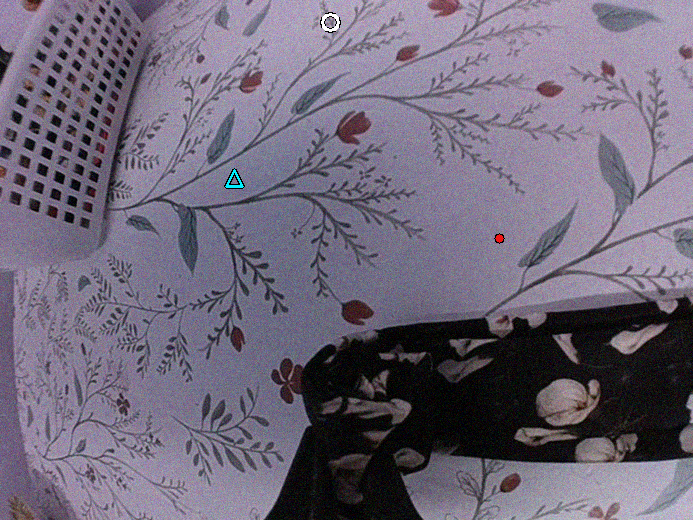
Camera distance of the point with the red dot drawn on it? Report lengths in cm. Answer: 11.5 cm
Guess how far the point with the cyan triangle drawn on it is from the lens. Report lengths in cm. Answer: 17.0 cm
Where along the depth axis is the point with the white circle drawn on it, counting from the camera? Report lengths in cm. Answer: 16.4 cm
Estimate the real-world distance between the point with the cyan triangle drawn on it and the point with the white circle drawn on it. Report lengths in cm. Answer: 9.5 cm
